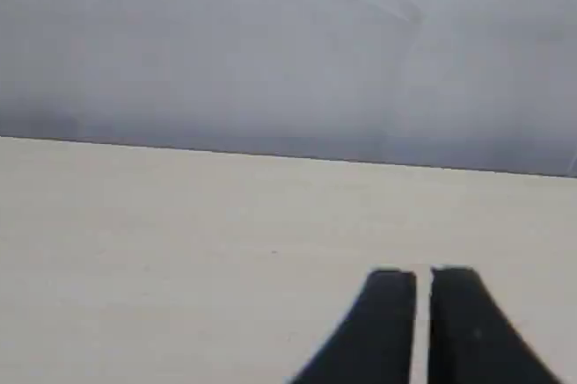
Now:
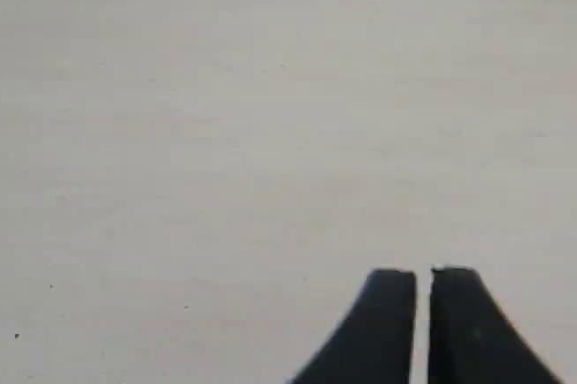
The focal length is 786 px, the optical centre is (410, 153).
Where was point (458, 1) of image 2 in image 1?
[447, 185]
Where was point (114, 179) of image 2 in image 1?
[108, 373]
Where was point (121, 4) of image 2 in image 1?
[124, 191]
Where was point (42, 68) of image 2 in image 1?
[44, 257]
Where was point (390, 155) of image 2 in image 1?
hidden
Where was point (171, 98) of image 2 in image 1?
[167, 287]
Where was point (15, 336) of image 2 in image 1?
out of view
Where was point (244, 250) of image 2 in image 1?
out of view
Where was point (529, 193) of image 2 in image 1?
out of view
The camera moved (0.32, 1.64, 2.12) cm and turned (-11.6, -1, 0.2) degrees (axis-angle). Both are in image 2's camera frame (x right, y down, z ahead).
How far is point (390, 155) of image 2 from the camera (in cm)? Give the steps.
Same point in image 1: hidden, so can't triangulate
Estimated depth ~ 46.7 cm
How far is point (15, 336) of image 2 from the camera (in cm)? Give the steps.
Same point in image 1: out of view, so can't triangulate
Estimated depth ~ 32.8 cm
